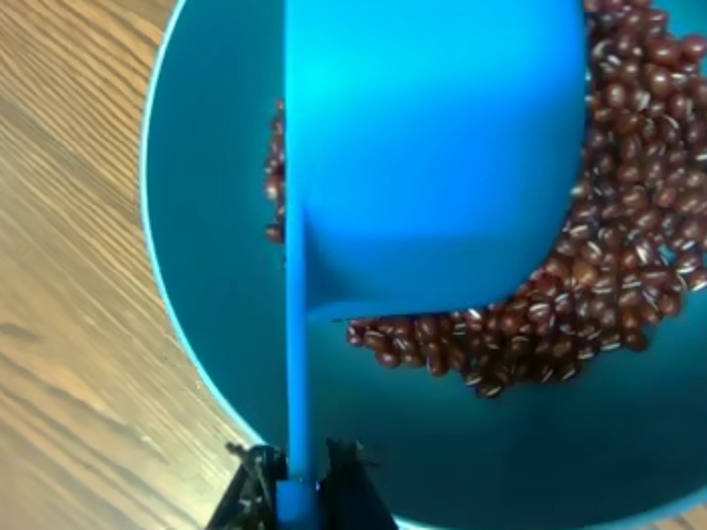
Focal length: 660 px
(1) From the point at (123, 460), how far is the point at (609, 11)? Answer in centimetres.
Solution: That's roughly 27.6 centimetres.
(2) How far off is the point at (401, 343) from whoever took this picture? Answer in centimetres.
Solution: I'd estimate 20.2 centimetres.
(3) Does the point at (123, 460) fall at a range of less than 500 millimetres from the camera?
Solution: yes
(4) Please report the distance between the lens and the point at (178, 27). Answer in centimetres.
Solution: 16.7 centimetres or so.
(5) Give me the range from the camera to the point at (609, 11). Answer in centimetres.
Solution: Approximately 17.7 centimetres.
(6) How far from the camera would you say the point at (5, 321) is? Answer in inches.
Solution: 13.2 inches.
